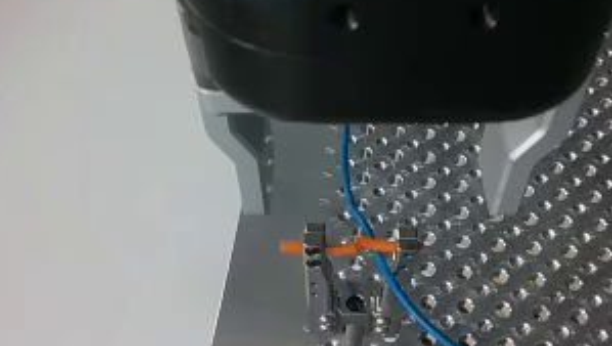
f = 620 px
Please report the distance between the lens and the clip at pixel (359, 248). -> 174 millimeters.
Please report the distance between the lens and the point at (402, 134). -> 407 millimeters.
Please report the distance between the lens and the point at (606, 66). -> 439 millimeters.
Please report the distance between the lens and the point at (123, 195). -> 411 millimeters.
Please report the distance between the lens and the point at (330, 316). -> 205 millimeters.
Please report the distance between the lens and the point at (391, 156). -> 396 millimeters.
